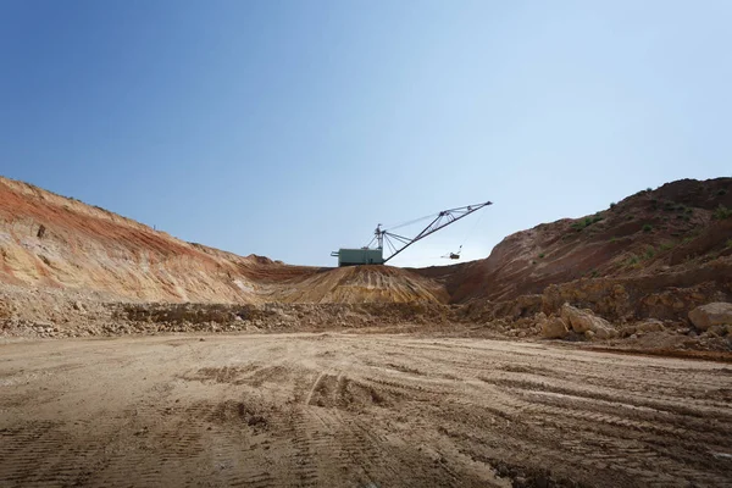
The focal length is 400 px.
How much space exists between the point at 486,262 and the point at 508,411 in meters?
42.0

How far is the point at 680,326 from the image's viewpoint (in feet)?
41.5

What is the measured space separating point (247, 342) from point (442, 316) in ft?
48.5

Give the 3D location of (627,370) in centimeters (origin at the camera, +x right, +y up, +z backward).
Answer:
(540, -261, -833)

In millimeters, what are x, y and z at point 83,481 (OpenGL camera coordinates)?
(-2548, -2141, -3641)

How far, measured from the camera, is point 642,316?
1477 cm

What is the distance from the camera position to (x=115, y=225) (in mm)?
38500

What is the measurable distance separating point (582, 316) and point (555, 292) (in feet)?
16.2

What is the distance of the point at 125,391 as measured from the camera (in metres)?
7.32

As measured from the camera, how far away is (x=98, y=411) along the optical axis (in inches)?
233

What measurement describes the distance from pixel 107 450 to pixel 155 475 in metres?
1.01

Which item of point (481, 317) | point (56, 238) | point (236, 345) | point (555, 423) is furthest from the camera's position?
point (56, 238)

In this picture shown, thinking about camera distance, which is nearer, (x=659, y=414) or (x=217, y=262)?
(x=659, y=414)

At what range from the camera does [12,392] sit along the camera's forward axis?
7203 mm

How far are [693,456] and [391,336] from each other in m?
16.2

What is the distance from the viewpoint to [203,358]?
38.3ft

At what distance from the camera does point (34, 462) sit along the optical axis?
13.2ft

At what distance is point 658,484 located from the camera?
3.49m

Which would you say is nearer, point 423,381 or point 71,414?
point 71,414

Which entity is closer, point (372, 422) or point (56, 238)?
point (372, 422)

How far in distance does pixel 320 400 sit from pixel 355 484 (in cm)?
305

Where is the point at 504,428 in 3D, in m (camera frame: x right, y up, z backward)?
(1.69, -2.26, -4.93)

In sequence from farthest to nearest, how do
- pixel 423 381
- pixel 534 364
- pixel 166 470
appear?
pixel 534 364
pixel 423 381
pixel 166 470
